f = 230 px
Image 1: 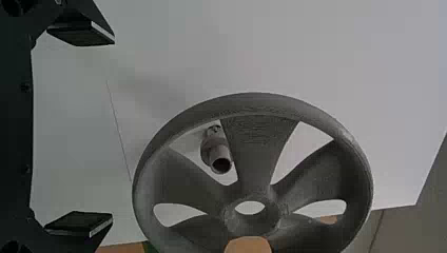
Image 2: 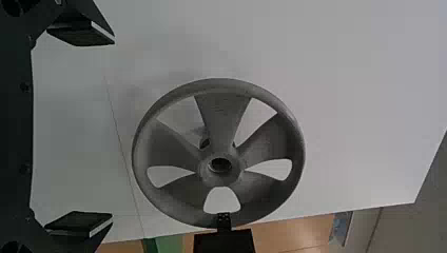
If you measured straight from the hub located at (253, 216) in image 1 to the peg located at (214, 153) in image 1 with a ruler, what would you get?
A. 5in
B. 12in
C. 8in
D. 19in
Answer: A
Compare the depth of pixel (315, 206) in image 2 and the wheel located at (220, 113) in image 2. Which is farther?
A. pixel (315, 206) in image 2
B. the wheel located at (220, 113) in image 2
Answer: A
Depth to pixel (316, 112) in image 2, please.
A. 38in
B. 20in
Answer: B
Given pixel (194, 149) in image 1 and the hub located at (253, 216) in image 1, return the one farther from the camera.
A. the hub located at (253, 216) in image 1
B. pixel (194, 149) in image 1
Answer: B
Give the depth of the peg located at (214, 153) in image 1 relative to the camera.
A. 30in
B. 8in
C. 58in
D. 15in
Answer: D
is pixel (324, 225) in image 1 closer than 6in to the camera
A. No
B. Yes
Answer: A
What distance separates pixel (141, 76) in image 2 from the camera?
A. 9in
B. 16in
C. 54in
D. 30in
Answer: B
